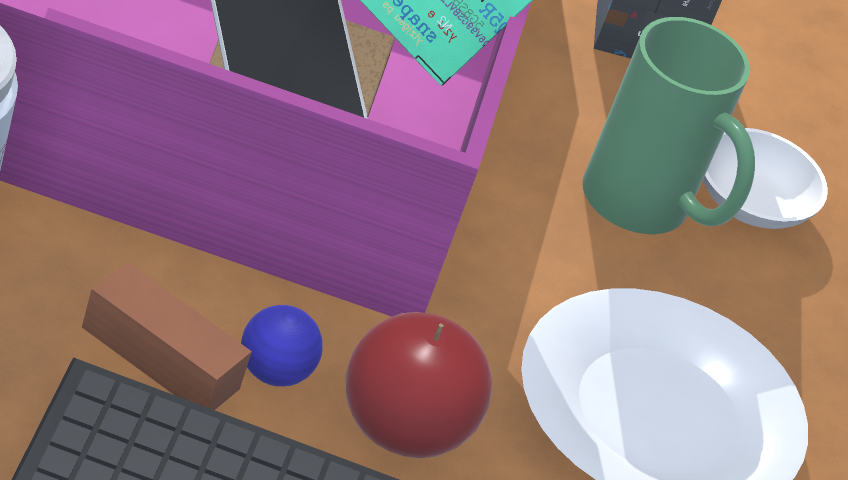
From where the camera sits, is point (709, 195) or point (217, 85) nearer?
point (217, 85)

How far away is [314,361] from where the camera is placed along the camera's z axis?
1.52 meters

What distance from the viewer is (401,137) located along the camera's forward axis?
152.0cm

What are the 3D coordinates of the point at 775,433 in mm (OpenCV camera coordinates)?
(192, 105, 1594)

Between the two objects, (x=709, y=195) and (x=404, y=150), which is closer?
(x=404, y=150)

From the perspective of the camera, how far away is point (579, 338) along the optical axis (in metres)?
1.61

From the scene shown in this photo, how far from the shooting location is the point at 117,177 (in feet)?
5.17

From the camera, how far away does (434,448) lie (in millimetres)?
1497

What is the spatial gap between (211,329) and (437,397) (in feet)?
0.41

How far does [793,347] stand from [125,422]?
0.41 m

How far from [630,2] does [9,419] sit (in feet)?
1.69

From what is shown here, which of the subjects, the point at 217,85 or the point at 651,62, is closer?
the point at 217,85

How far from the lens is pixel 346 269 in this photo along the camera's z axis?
1583 mm

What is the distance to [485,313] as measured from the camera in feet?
5.31

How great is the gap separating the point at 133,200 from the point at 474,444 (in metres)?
0.23

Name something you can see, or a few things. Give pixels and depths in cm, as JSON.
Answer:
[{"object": "ball", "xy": [282, 345], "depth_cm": 150.9}, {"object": "plate", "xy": [661, 391], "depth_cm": 160.5}]

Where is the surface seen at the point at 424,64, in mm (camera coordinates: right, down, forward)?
(0, -97, 1614)

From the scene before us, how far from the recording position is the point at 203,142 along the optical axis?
5.071 ft
